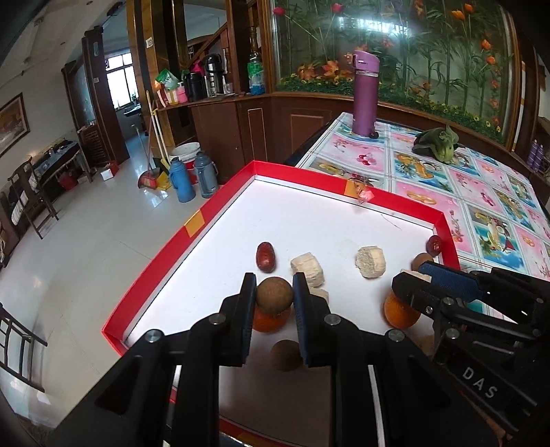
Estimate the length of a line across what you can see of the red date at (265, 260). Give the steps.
Actual size ≈ 2.7 cm
Edge pixels: (265, 241), (265, 272)
Apparent size = 272 - 241 = 31 px
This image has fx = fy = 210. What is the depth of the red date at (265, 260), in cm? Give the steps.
Distance = focal length · actual size / apparent size = 210 · 2.7 / 31 = 18.3 cm
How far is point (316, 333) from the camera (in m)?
0.074
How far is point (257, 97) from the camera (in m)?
1.204
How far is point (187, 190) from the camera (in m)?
1.544
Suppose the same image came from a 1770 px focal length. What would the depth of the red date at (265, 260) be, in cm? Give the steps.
Distance = focal length · actual size / apparent size = 1770 · 2.7 / 31 = 154.2 cm
